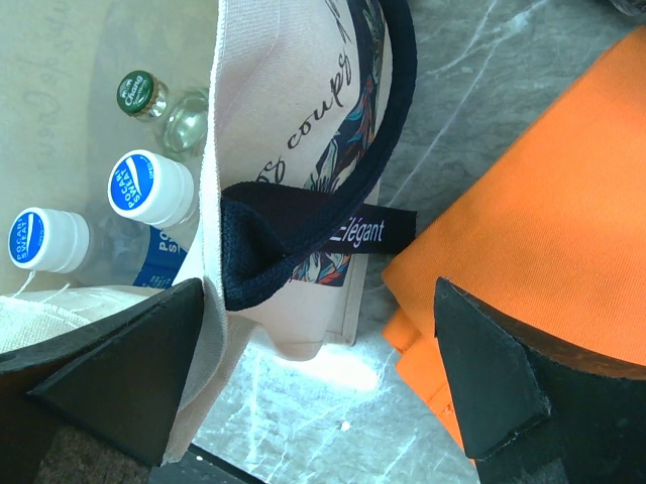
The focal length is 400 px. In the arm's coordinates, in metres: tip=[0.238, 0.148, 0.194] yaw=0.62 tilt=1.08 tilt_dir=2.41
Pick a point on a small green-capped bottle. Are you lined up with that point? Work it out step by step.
Small green-capped bottle: at (141, 93)
Going straight down, the gripper lands at: (317, 288)
Gap right in the picture ≈ -0.121 m
Gap up in the picture ≈ 0.115 m
Picture right, in the arm's axes = (cos(yaw), sin(yaw)) = (cos(0.62), sin(0.62)) = (0.814, 0.581)
Picture up, in the arm's axes = (-sin(yaw), cos(yaw)) = (-0.581, 0.814)
Move = gap right × picture right + gap up × picture up = -0.121 × (0.814, 0.581) + 0.115 × (-0.581, 0.814) = (-0.165, 0.023) m
Target = tip + move = (0.238, 0.148) + (-0.165, 0.023) = (0.073, 0.171) m
Distance to move = √((-0.165)² + 0.023²) = 0.167 m
Lined up (within 0.02 m)? 0.167 ≥ 0.02, so no
